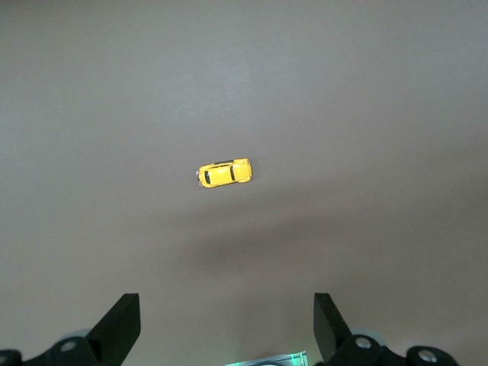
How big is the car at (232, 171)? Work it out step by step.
Physical size: about 10.7 cm
Edges: (198, 177), (251, 169)
Size in the image = sqrt((251 - 198)^2 + (177 - 169)^2) = 54 px
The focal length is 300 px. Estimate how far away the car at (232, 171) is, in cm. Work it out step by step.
Distance = focal length * physical size / size in the image = 300 * 10.7 / 54 = 59.4 cm
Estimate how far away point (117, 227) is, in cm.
62.3
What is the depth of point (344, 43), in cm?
56.1
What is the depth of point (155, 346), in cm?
67.7
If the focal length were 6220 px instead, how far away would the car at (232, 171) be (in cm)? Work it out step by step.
Distance = focal length * physical size / size in the image = 6220 * 10.7 / 54 = 1232.5 cm
